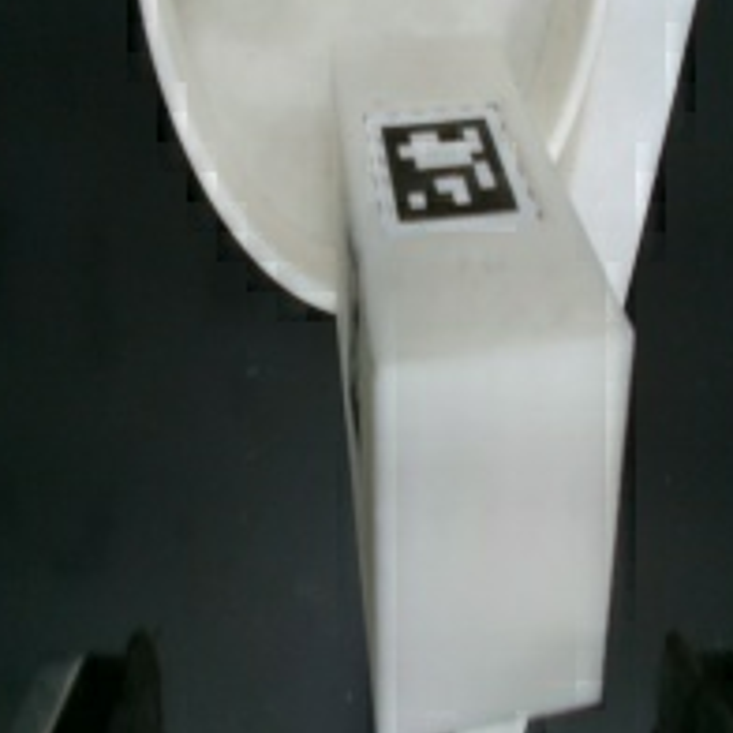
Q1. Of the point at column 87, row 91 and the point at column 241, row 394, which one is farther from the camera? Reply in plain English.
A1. The point at column 241, row 394 sits farther back.

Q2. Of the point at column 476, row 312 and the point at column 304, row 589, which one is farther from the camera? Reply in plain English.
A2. The point at column 304, row 589 sits farther back.

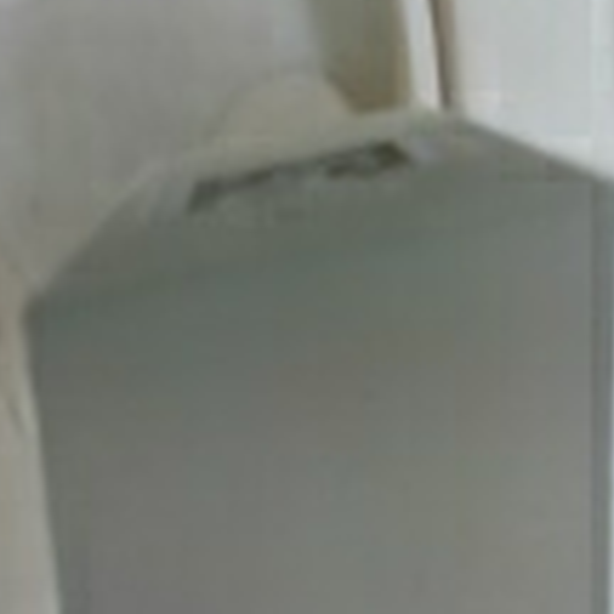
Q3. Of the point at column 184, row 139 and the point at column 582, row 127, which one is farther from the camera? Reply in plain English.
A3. The point at column 184, row 139 sits farther back.

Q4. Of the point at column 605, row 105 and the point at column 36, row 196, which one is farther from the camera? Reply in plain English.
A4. The point at column 36, row 196 sits farther back.

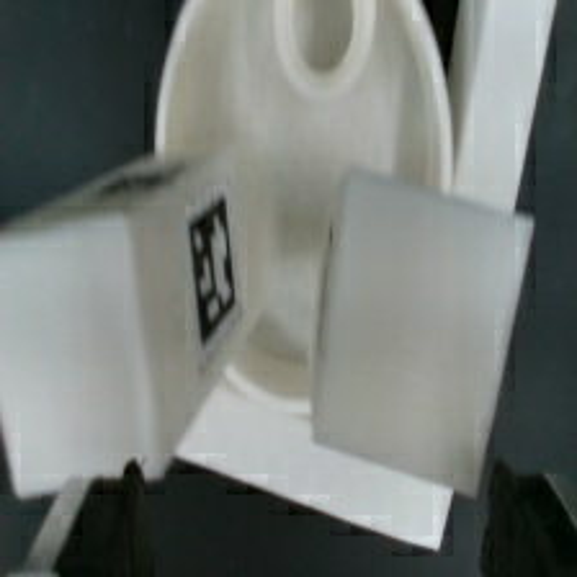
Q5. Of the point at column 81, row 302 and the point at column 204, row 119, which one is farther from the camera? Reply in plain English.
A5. The point at column 204, row 119 sits farther back.

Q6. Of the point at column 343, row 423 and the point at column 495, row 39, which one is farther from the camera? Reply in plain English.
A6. The point at column 495, row 39 sits farther back.

